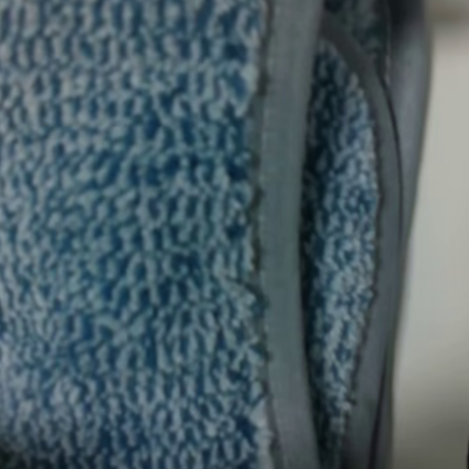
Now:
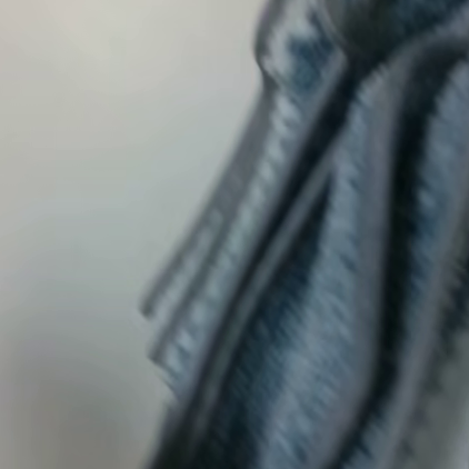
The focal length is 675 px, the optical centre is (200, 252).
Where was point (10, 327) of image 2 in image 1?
out of view
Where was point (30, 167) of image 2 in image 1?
out of view
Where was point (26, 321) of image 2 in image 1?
out of view
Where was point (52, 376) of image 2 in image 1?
out of view
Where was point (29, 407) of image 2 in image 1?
out of view
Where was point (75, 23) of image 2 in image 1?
out of view
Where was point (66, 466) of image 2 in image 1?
out of view
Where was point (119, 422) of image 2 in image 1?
out of view
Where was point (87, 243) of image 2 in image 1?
out of view
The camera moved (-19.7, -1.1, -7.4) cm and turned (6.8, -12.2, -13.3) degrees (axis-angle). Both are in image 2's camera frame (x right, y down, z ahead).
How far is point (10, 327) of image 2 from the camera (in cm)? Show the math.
In image 1: out of view, so can't triangulate
Depth by eye: about 24.5 cm
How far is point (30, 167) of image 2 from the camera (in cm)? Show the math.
In image 1: out of view, so can't triangulate
Depth by eye: about 23.6 cm
